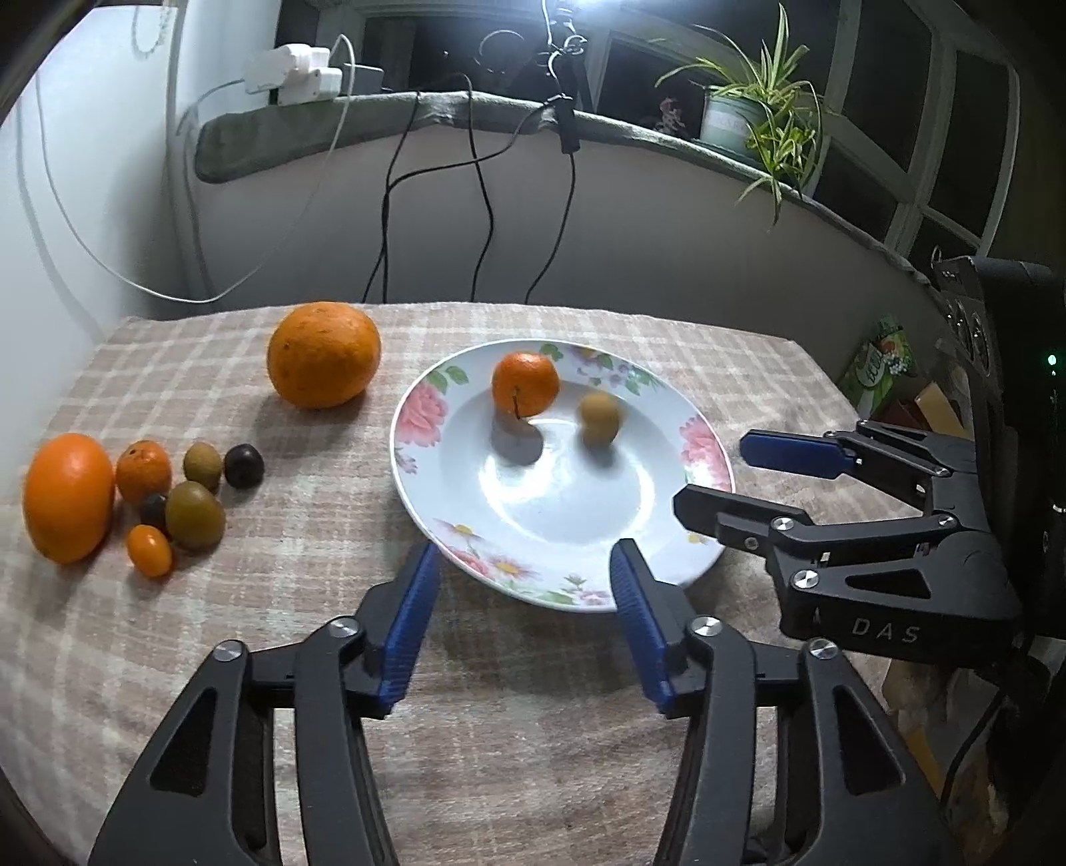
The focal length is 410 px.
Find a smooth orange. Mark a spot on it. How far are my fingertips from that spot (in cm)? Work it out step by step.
Where the fingertips would meet: at (524, 550), depth ≈ 13.1 cm
Smooth orange: at (524, 377), depth ≈ 21.3 cm
Ahead = object depth - fingertip depth = 21.3 - 13.1 = 8.2 cm
Right of the fingertips ≈ 0.0 cm
Down from the fingertips ≈ -6.9 cm
Distance = √(ahead² + right² + down²) = √(8.2² + 0.0² + (-6.9)²) = 10.7 cm
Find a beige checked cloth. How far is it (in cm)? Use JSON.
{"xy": [527, 747], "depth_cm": 12.1}
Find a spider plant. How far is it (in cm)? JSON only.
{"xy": [786, 142], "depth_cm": 28.2}
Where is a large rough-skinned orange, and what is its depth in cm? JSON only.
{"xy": [324, 353], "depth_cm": 19.8}
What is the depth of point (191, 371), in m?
0.234
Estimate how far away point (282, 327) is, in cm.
20.1
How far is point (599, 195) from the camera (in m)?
0.408
